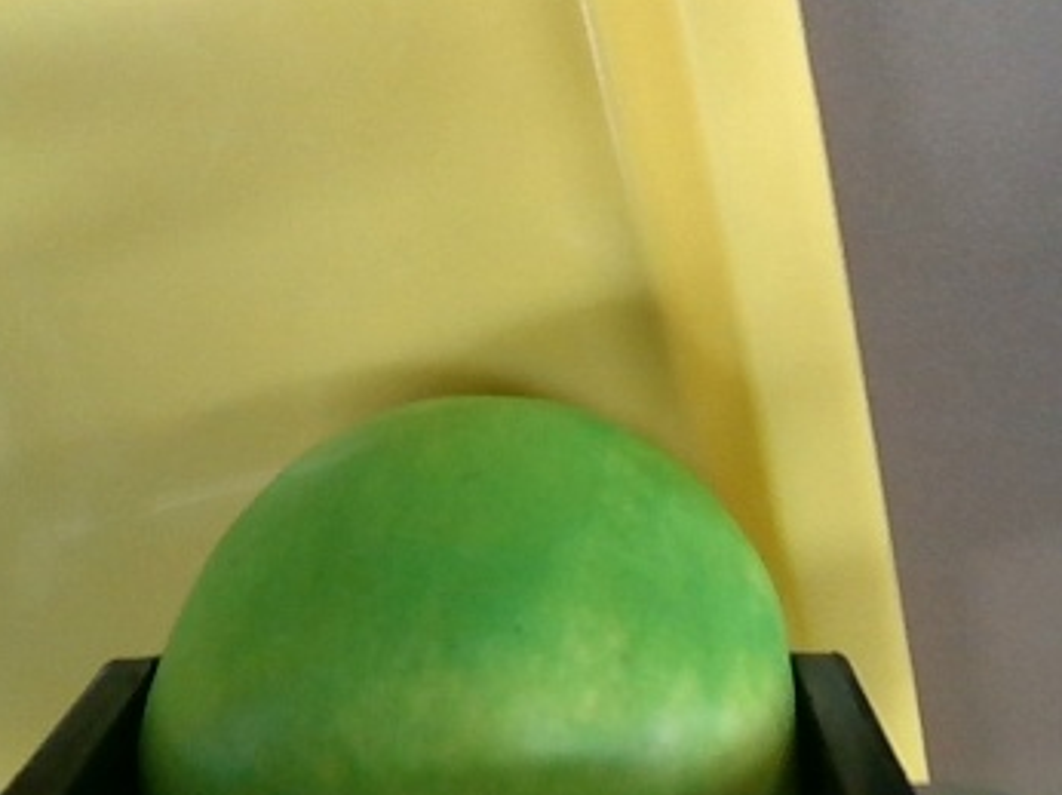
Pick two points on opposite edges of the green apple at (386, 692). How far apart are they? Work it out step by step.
Physical span ≈ 7.0 cm
Edge pixels: (151, 692), (790, 692)
Apparent span = 790 - 151 = 639 px
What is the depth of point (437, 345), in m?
0.177
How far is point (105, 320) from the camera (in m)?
0.177
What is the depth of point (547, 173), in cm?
16.6
